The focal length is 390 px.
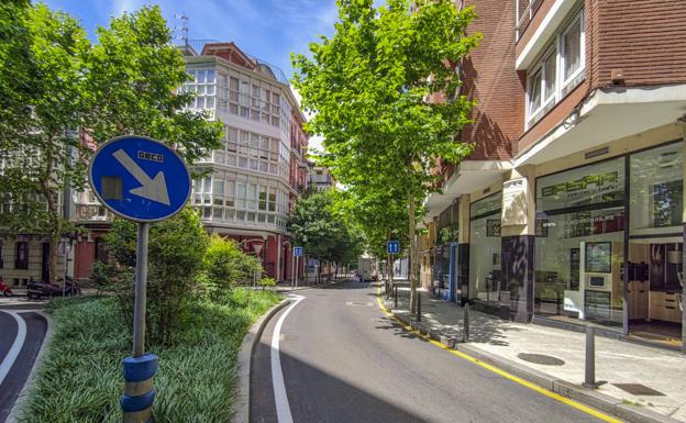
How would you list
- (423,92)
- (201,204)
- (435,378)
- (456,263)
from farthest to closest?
(201,204)
(456,263)
(423,92)
(435,378)

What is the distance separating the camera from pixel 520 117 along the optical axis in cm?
1273

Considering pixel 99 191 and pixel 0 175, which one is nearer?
pixel 99 191

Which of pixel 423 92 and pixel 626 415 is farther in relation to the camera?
pixel 423 92

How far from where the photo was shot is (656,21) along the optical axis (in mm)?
7496

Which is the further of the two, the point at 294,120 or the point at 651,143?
the point at 294,120

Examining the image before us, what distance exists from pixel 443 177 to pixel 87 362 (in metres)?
13.7

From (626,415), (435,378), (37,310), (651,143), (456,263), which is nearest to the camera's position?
(626,415)

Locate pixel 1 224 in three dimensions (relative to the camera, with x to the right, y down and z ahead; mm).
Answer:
(-20037, 774, 22953)

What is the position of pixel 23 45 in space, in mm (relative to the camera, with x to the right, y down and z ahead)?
(-6087, -3164, 7453)

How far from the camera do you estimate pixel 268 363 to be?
6.95 metres

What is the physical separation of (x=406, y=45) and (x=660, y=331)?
33.2 ft

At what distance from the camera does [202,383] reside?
15.1 feet

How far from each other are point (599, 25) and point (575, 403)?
268 inches

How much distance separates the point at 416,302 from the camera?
42.5ft

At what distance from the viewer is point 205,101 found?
30.3 m

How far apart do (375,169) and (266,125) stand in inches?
915

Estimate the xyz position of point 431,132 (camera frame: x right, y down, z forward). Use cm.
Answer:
(244, -219, 1080)

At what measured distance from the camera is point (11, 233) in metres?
25.8

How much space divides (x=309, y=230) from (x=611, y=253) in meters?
26.5

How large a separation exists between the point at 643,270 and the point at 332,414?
10007mm

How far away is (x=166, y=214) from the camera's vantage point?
3.13 meters

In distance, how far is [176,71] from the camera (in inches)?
667
